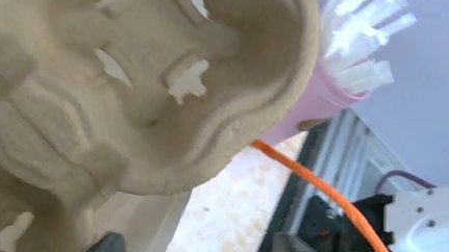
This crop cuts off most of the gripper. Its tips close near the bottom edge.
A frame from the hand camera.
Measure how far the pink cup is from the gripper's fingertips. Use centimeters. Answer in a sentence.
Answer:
Right now, the pink cup is 40.2 cm from the gripper tips.
